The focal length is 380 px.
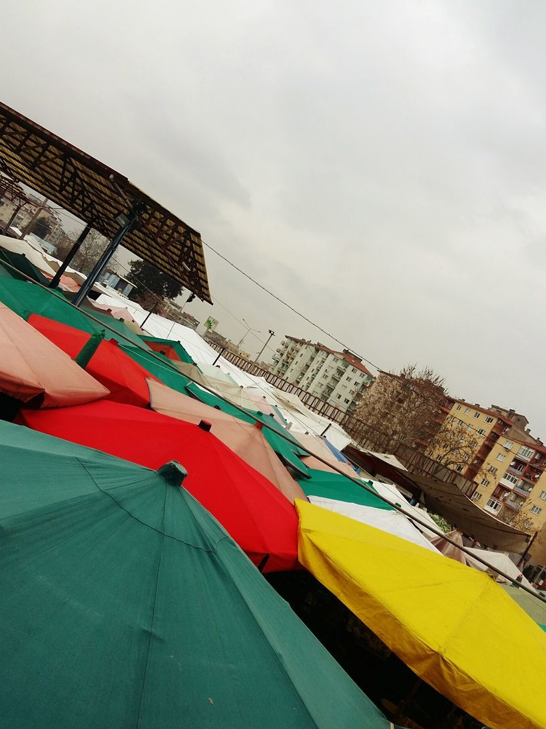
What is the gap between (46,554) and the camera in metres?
1.58

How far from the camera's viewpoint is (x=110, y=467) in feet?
7.87

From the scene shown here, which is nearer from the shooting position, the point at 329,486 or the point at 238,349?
the point at 329,486

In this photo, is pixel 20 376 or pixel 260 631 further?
pixel 20 376

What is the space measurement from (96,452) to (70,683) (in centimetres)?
164

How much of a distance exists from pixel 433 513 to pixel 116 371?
64.3 ft

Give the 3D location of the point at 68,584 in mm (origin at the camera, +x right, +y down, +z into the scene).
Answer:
(-835, 905, 1513)

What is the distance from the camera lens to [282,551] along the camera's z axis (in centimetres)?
390

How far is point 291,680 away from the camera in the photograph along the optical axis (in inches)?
67.8

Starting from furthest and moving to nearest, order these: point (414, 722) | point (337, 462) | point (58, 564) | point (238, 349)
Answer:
point (238, 349) > point (337, 462) > point (414, 722) > point (58, 564)

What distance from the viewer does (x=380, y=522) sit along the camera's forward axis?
21.5ft

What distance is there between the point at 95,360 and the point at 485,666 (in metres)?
6.45

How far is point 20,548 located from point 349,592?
3018 mm

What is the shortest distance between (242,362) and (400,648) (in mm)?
30916

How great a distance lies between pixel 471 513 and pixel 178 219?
16.0m

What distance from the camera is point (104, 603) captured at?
4.96 feet

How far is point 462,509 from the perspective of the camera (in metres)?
16.2

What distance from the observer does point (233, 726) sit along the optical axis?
1.41m

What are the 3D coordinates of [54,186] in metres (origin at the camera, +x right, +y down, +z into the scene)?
(-7.06, -5.71, 12.89)

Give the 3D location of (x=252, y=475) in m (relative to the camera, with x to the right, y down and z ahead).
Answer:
(-0.25, 1.41, 4.70)

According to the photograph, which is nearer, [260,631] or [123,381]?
[260,631]

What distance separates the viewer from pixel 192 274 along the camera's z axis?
460 inches

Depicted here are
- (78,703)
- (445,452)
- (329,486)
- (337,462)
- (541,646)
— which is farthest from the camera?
(445,452)
